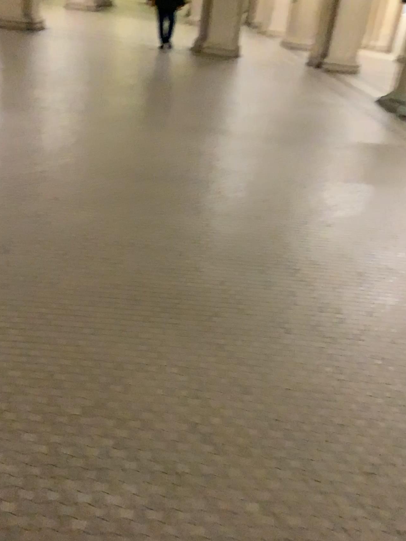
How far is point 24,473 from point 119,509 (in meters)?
0.30

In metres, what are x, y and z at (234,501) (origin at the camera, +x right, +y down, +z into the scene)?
(0.09, 0.66, 1.46)

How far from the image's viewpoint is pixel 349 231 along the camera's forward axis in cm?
325

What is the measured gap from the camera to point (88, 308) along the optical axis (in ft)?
7.11

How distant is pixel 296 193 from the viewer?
3725mm

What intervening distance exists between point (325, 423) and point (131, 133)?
3378 mm

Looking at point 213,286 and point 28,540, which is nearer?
point 28,540

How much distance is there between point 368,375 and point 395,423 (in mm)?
243

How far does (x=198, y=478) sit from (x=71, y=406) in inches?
19.0

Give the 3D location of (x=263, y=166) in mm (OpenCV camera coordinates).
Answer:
(494, -845, 4136)

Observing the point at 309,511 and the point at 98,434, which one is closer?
the point at 309,511

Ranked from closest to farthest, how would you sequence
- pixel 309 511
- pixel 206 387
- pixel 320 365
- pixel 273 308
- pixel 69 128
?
pixel 309 511 → pixel 206 387 → pixel 320 365 → pixel 273 308 → pixel 69 128

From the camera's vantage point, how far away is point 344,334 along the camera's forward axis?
225 centimetres

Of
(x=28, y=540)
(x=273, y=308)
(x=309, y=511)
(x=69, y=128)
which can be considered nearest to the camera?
(x=28, y=540)

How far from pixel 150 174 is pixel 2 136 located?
1.32m

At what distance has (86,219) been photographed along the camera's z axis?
291 centimetres

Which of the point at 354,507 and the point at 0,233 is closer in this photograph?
the point at 354,507

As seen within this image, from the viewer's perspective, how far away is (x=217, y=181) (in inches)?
146

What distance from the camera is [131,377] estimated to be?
6.04ft

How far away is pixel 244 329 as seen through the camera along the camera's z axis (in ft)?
7.16

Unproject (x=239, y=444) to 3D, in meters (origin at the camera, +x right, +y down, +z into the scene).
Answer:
(0.12, 0.56, 1.64)

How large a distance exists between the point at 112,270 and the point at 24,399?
91cm

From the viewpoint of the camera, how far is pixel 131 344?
2004 millimetres
